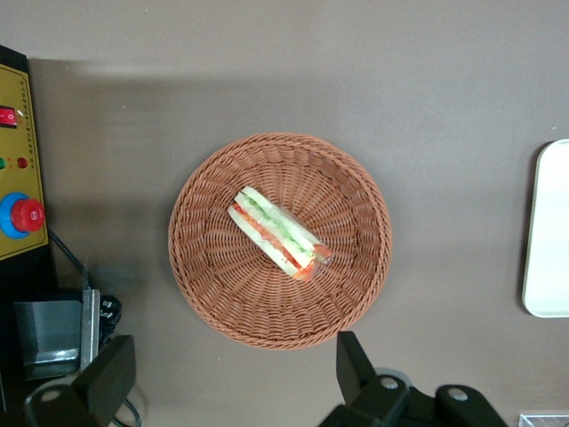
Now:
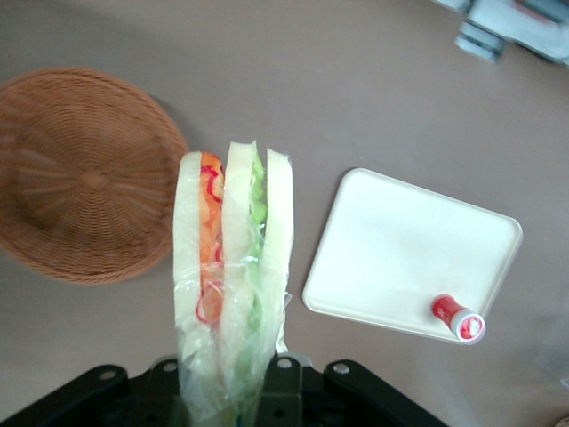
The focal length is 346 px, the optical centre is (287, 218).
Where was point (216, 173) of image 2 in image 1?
moved
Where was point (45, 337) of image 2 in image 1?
[267, 408]
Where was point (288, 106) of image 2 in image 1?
[453, 101]
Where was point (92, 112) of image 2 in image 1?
[264, 174]
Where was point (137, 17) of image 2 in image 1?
[281, 68]
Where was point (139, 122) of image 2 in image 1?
[310, 169]
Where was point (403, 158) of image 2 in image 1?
out of view
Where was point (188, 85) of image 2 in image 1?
[345, 116]
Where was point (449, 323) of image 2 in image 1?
out of view
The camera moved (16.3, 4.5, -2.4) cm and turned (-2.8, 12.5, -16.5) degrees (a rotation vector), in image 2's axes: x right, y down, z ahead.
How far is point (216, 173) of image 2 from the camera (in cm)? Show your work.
Same point in image 1: it moved, so can't triangulate
Depth ~ 13.0 cm
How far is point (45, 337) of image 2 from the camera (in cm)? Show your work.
Same point in image 1: (267, 408)
Lens distortion: small
Corrected for the turn = (267, 408) rotated by (2.8, -12.5, 16.5) degrees = (138, 372)
Parallax in x = 138 - 45 = 93 px
Pixels from centre = 138 - 287 = -149 px
Depth = (focal length * move right - pixels from centre * move ahead) / parallax = (346 * 16.3 - (-149) * (-2.4)) / 93 = (5639.8 - 357.6) / 93 = 5282.2 / 93 = 56.8 cm
